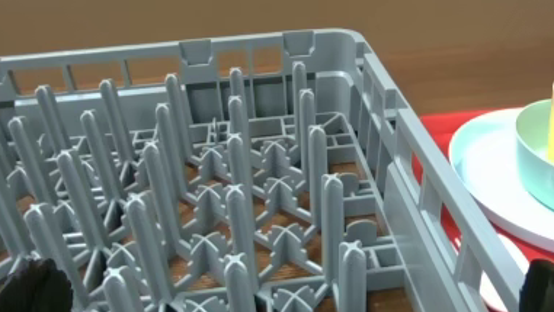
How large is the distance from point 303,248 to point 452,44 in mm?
425

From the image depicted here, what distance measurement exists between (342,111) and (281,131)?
61mm

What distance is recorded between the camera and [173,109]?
1.319 feet

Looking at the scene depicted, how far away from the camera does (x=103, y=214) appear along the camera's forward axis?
14.82 inches

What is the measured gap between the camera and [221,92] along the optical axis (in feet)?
1.439

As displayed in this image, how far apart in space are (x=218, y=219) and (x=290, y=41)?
0.168 metres

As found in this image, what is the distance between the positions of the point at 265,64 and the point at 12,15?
329 mm

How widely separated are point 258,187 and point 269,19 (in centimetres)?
27.1

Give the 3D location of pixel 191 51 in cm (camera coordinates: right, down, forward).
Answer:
(-7.5, -9.2, 41.0)

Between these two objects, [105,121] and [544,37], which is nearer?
[105,121]

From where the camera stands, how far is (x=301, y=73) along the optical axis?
403 mm

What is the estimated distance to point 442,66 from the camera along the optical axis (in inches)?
22.32

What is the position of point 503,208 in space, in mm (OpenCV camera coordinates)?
(164, 38, 337)

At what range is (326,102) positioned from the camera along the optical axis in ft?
1.470

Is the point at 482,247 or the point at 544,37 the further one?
the point at 544,37

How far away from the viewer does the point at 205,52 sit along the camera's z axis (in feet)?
1.352

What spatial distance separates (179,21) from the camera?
1.862 feet

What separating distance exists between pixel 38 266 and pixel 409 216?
215mm

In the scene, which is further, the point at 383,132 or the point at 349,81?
the point at 349,81

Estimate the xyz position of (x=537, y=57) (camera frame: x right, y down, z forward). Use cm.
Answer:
(32.5, -12.3, 56.6)

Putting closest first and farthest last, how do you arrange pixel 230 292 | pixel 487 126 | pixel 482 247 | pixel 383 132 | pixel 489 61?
pixel 482 247 → pixel 230 292 → pixel 383 132 → pixel 487 126 → pixel 489 61

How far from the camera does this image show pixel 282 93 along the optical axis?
1.490 feet

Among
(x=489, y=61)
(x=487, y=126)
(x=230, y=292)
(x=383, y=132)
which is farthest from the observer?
(x=489, y=61)
